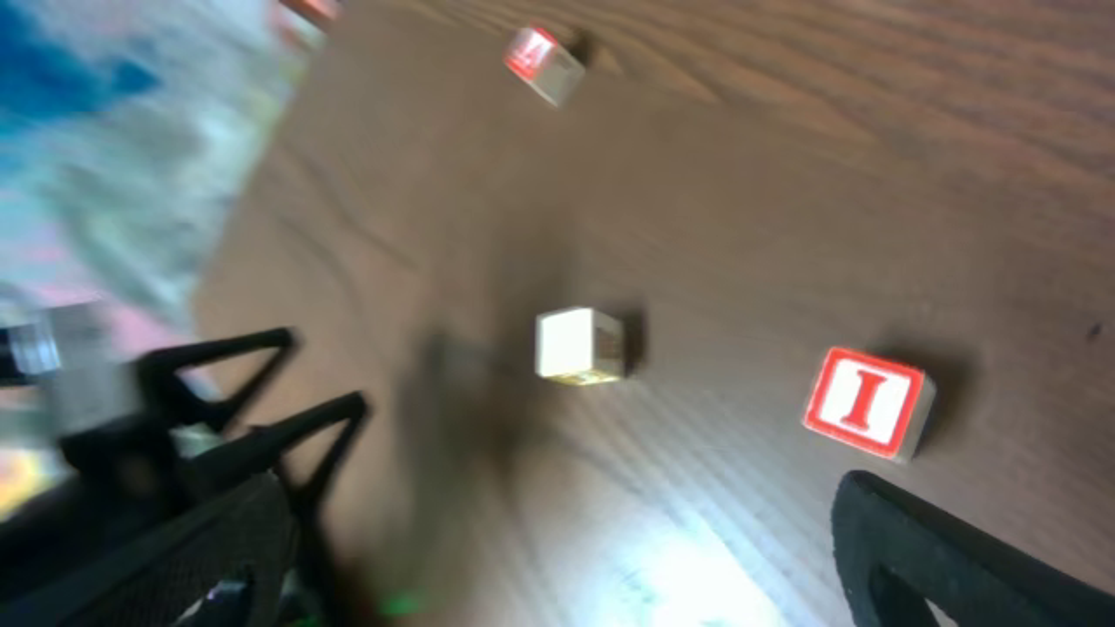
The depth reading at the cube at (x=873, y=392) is 0.185 m.
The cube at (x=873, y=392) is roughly 0.038 m across.
